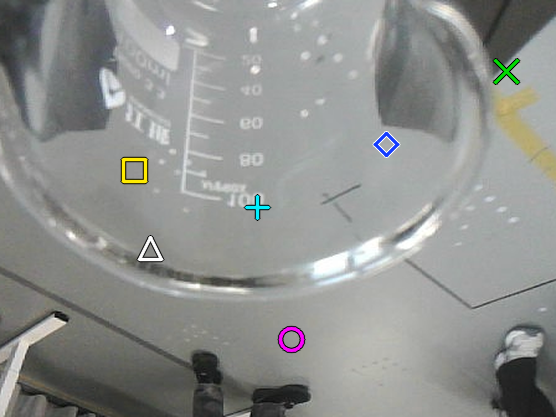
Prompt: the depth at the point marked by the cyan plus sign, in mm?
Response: 123 millimeters.

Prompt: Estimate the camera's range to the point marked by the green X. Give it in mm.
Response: 1302 millimeters.

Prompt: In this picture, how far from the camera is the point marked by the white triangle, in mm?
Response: 113 millimeters.

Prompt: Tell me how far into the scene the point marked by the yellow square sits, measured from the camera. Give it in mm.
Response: 114 millimeters.

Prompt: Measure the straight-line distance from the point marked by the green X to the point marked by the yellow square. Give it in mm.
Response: 1313 millimeters.

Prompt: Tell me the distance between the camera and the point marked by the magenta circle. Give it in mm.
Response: 2259 millimeters.

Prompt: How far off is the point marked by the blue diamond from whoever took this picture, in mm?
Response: 116 millimeters.

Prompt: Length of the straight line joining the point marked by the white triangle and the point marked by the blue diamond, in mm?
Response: 48 millimeters.

